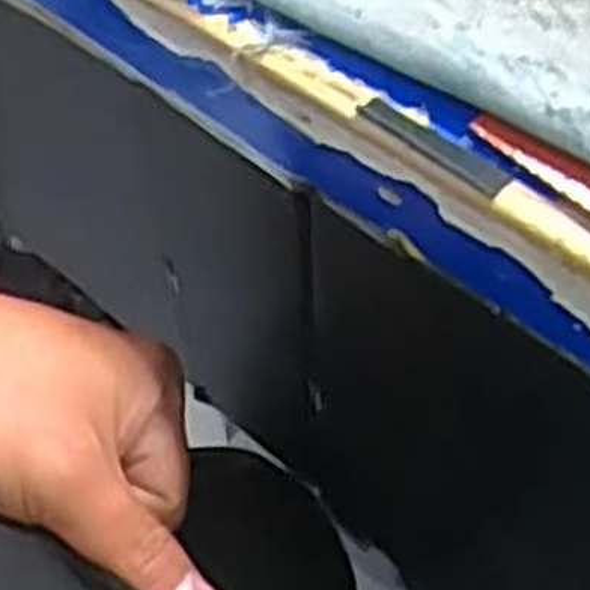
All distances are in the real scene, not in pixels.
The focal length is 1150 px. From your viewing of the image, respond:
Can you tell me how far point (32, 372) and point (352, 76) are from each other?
125 millimetres

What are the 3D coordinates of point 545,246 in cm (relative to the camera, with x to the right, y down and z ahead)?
(5.3, -1.1, 24.9)

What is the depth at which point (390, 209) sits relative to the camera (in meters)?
0.281

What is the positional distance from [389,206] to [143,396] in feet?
0.353

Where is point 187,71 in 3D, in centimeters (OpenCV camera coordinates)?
(-3.0, -6.2, 31.2)

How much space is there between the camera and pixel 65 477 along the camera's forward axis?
31.6cm

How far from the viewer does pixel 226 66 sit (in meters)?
0.293

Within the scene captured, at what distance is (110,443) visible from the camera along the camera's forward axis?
1.096ft

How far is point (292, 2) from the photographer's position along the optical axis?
28.6 centimetres

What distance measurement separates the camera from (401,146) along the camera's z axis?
0.869ft

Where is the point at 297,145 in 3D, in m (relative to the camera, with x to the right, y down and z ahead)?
(0.001, -0.039, 0.297)

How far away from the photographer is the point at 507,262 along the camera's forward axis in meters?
0.262

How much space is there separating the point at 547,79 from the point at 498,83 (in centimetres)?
1.0

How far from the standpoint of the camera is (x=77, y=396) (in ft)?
1.078

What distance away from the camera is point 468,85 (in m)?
0.259
